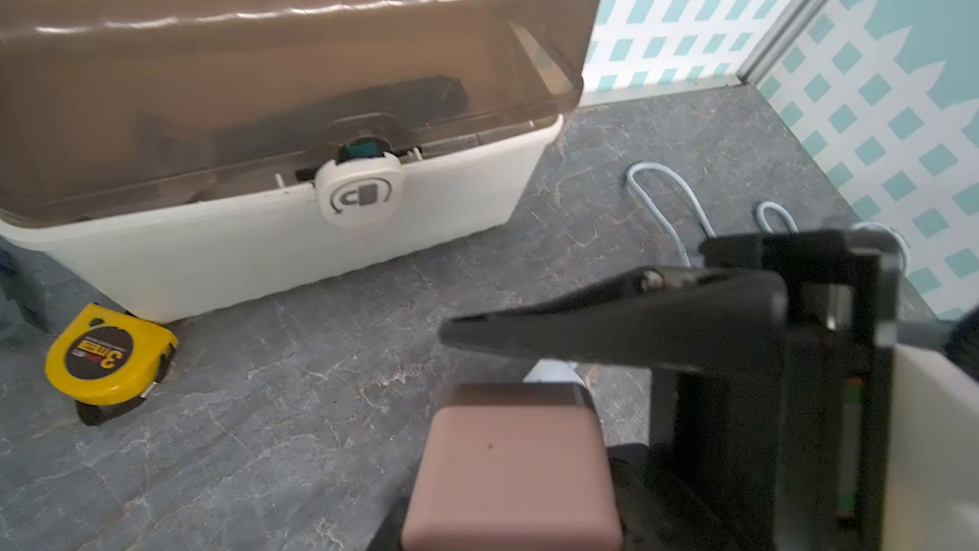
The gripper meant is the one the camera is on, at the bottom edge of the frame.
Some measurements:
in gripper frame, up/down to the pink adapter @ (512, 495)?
1.9 cm up
